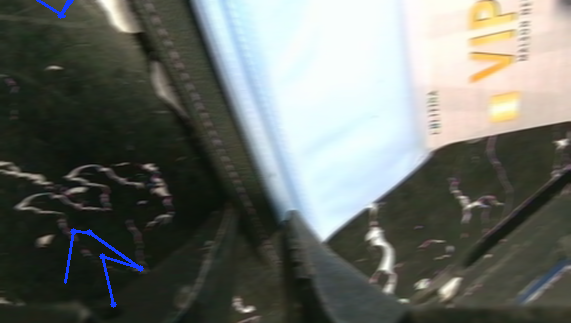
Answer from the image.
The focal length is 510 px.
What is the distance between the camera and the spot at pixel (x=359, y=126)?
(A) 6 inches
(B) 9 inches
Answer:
A
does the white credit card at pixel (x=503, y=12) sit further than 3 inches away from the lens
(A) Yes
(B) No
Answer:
A
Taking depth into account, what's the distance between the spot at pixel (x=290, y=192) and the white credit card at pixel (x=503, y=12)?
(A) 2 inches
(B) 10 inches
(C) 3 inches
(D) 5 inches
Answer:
C
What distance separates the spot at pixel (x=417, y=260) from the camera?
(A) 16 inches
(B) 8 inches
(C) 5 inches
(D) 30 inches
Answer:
B
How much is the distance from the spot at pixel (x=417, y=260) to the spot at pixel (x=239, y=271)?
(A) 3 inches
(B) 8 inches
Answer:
A
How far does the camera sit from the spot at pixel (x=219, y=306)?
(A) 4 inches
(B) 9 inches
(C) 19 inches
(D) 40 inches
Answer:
A
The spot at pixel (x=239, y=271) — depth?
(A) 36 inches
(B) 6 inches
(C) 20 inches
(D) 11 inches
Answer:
B
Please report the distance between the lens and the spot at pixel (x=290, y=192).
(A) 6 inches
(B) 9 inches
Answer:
A
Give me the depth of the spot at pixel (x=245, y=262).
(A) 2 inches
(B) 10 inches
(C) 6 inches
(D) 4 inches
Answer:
C
